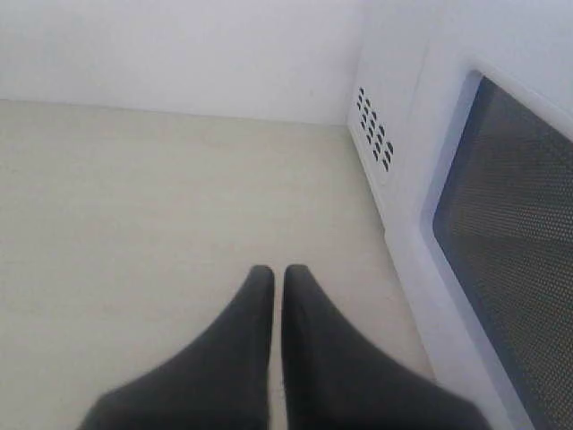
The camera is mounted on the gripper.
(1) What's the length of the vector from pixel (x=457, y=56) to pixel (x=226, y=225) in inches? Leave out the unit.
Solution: 10.1
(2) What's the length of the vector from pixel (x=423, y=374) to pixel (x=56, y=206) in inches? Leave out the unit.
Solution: 14.6
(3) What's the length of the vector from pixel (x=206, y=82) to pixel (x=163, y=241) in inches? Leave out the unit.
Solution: 11.4
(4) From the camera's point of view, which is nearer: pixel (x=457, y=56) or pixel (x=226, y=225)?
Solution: pixel (x=457, y=56)
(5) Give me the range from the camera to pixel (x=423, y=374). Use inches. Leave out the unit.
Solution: 12.4
